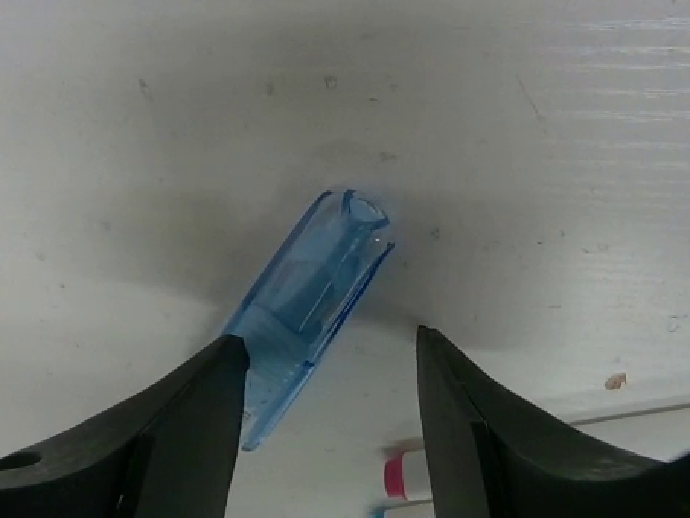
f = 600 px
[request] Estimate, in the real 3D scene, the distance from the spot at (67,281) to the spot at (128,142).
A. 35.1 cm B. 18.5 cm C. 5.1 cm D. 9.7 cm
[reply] C. 5.1 cm
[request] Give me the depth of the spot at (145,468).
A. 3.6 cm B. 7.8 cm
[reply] B. 7.8 cm
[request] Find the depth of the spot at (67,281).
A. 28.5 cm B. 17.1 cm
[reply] B. 17.1 cm
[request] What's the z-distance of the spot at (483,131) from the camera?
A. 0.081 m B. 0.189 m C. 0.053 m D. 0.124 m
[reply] D. 0.124 m
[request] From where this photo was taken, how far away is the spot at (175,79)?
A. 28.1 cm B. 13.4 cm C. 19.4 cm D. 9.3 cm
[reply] B. 13.4 cm
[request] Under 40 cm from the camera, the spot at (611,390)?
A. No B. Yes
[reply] B. Yes
